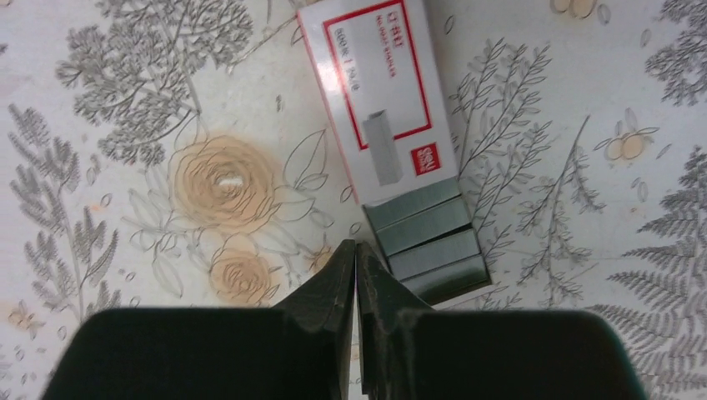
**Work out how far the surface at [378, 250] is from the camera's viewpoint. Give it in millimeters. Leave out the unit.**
151

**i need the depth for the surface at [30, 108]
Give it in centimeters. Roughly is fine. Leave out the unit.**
13

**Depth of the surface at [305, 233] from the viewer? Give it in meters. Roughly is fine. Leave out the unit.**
0.15

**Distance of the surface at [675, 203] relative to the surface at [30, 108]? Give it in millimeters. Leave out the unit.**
258

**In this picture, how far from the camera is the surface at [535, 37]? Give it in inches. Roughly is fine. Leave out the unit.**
5

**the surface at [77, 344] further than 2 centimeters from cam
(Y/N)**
Y

